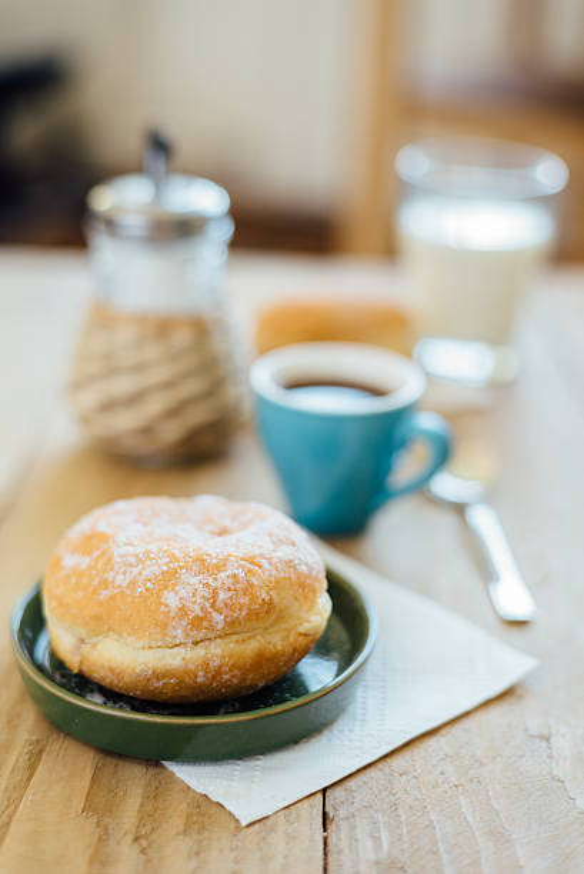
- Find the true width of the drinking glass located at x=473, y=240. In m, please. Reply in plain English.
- Just about 0.08 m.
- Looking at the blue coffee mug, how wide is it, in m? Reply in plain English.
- 0.07 m wide.
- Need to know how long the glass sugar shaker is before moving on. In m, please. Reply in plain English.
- 0.14 m or so.
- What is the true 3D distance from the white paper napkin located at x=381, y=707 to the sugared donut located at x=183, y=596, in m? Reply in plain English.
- ~0.08 m
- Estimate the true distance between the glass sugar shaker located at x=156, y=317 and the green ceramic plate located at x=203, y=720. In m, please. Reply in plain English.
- They're about 0.23 m apart.
